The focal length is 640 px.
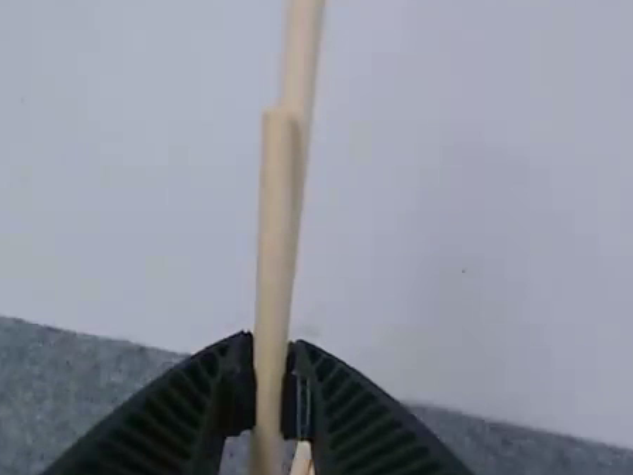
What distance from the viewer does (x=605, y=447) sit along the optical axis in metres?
0.448

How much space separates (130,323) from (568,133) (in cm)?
31.3

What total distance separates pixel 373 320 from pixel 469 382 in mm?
88

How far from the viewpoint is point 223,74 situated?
325 millimetres

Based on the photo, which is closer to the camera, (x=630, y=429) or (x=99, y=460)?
(x=99, y=460)

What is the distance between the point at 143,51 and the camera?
0.323 meters

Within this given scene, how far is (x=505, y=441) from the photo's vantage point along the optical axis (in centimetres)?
43.9

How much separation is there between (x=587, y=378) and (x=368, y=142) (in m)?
0.233

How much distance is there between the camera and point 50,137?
0.365 meters

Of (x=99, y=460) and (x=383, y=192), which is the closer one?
(x=99, y=460)

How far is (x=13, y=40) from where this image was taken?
1.073ft

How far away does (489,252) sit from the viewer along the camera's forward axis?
37.6 centimetres

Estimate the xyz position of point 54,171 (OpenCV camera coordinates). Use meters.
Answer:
(-0.156, -0.039, 0.381)

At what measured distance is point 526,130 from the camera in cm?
32.2

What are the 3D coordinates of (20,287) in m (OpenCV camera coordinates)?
(-0.206, 0.035, 0.446)

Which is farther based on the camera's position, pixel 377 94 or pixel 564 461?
pixel 564 461

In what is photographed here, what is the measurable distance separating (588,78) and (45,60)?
0.271 metres
